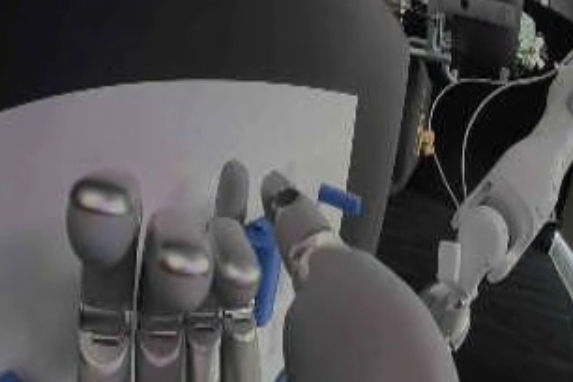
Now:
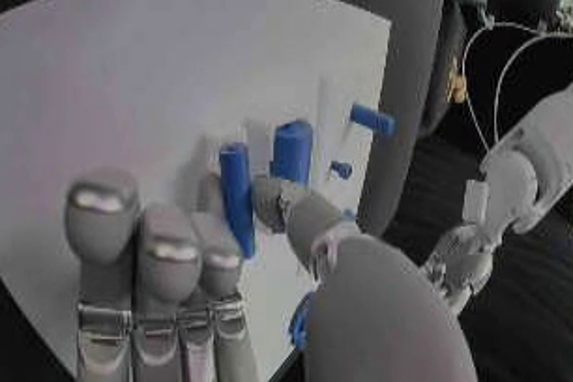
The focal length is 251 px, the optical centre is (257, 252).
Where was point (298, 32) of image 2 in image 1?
[266, 124]
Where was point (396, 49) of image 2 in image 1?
[363, 122]
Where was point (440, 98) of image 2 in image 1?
[409, 155]
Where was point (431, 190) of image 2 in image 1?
[405, 244]
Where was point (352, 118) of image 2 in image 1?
[321, 198]
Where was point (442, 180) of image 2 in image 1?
[415, 233]
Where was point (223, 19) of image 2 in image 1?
[190, 120]
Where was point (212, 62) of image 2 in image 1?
[179, 164]
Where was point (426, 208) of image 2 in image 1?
[400, 263]
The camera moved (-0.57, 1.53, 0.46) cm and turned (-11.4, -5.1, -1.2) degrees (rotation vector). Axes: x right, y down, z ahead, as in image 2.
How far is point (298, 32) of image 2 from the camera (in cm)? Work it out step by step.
Same point in image 1: (266, 124)
Lens distortion: too large to triangulate
Depth by eye ≈ 13.7 cm
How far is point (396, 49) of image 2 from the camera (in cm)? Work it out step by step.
Same point in image 1: (363, 122)
Lens distortion: too large to triangulate
Depth by eye ≈ 26.8 cm
